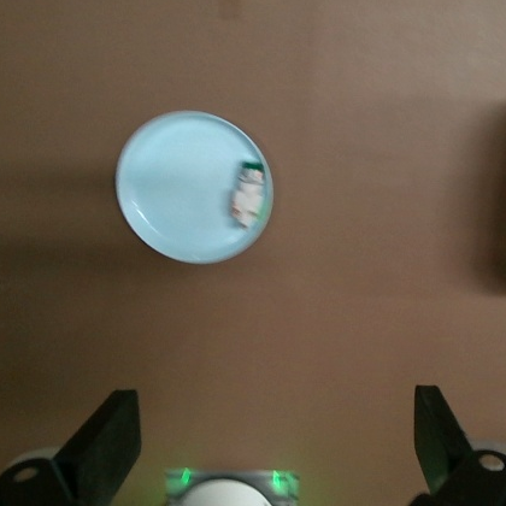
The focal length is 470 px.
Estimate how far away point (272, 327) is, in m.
0.634
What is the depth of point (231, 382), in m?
0.653
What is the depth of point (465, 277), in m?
0.622
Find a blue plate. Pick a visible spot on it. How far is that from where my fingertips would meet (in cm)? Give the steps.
Where the fingertips would meet: at (279, 398), depth ≈ 16.4 cm
Blue plate: at (180, 163), depth ≈ 57.2 cm
Forward = object depth - fingertip depth = 57.2 - 16.4 = 40.8 cm
Right of the fingertips ≈ -14.7 cm
Down from the fingertips ≈ -13.4 cm
Total distance = √(forward² + right² + down²) = √(40.8² + (-14.7)² + (-13.4)²) = 45.4 cm
